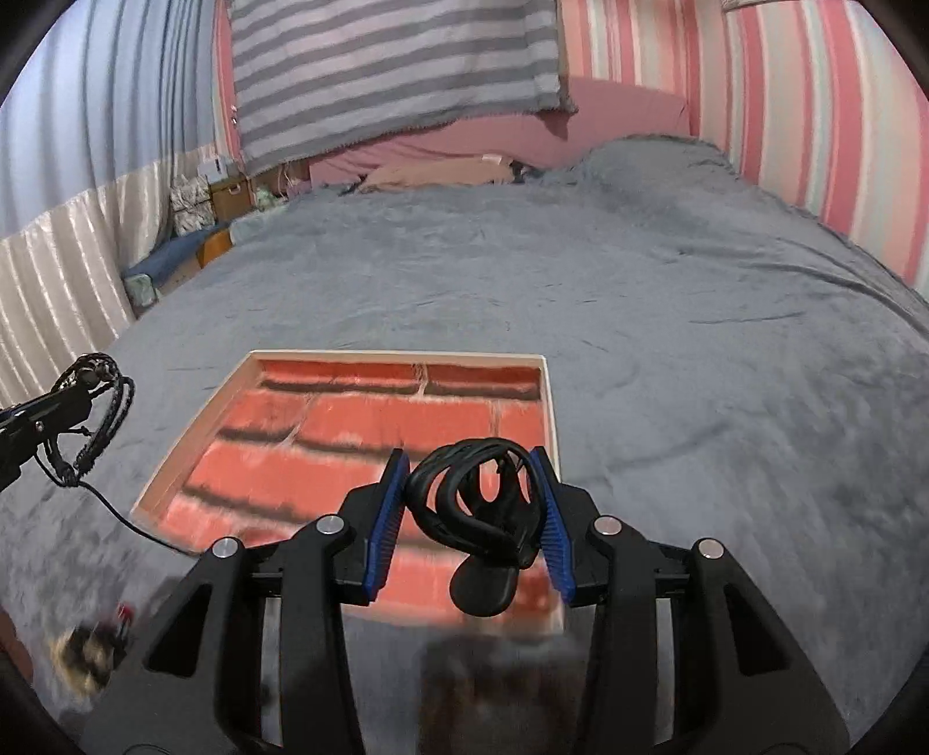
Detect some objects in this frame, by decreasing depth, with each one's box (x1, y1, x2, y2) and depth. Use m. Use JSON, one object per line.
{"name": "brown box", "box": [210, 178, 253, 222], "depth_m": 1.636}
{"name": "brown pillow", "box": [358, 156, 514, 193], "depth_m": 1.403}
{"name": "red brick-pattern tray", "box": [135, 353, 560, 631], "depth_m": 0.295}

